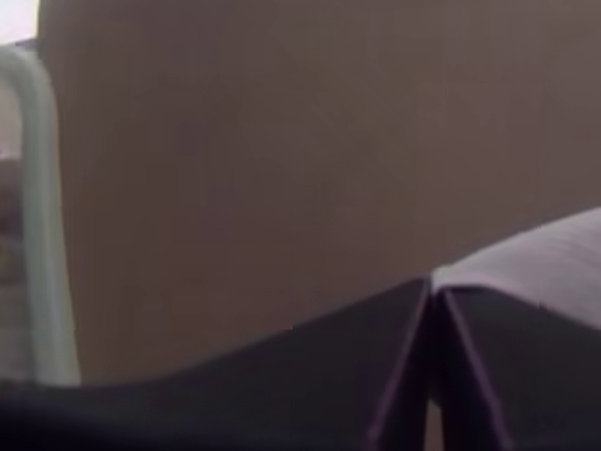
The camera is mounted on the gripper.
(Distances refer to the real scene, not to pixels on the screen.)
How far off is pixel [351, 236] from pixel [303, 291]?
It's about 3.8 centimeters.
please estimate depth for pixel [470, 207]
Close to 33.3 centimeters.
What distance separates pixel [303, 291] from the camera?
33.8 centimeters from the camera.
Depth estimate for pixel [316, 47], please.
It's about 35.8 centimeters away.
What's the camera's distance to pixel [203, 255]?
About 34.8 centimeters.
